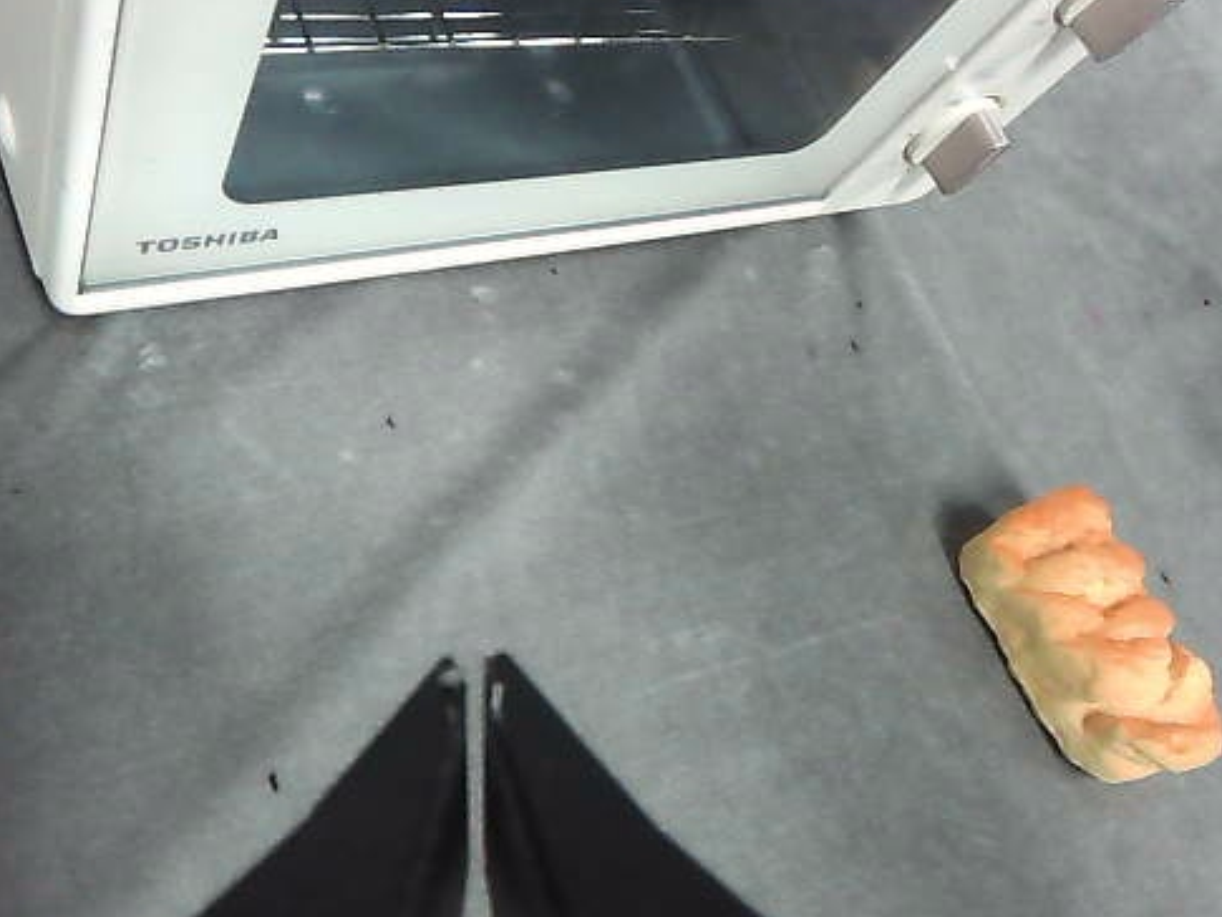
Looking at the picture, what's the actual width of the bread? (Unit: centimeters) Return JSON.

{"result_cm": 5.6}

What distance separates the bread from the camera? (Unit: centimeters) Return JSON.

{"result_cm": 38.6}

